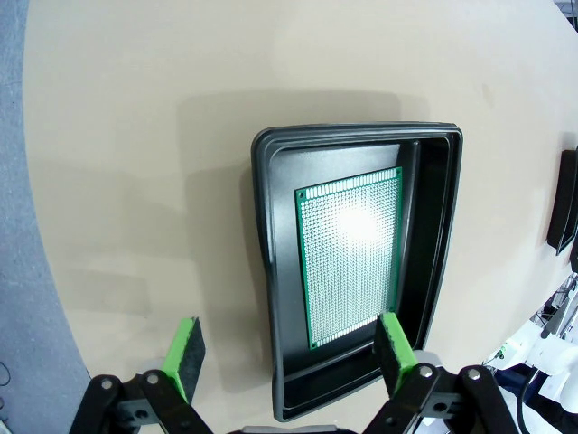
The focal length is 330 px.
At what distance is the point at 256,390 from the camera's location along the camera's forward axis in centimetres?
21.6

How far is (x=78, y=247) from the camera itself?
13.2 cm

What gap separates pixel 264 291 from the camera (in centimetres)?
19.2

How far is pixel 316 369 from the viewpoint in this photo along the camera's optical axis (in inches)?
9.09

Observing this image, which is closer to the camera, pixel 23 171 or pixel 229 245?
pixel 229 245

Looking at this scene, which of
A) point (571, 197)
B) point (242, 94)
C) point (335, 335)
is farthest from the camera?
point (571, 197)

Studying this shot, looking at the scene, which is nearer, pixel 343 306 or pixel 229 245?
pixel 229 245

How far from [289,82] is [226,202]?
0.227 ft

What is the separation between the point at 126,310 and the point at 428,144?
0.208 m

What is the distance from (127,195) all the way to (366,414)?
32.3 cm

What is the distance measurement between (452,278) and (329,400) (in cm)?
17.1

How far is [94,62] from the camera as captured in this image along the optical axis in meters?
0.111

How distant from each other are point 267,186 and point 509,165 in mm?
293

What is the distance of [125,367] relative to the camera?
0.163 metres

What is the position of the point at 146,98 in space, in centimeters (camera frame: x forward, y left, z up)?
(12.8, 6.3, 5.5)

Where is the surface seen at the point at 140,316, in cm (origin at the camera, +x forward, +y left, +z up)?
(15.8, 8.0, -5.1)

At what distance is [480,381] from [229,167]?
14.0 centimetres

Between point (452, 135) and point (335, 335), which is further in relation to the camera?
point (335, 335)

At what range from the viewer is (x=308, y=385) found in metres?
0.219

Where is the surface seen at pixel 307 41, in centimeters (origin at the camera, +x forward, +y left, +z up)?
(15.3, -1.0, 9.4)

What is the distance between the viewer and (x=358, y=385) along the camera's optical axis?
221 mm

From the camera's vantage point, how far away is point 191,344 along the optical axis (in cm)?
12.4

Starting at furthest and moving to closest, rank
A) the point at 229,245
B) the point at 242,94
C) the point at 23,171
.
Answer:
the point at 23,171
the point at 229,245
the point at 242,94
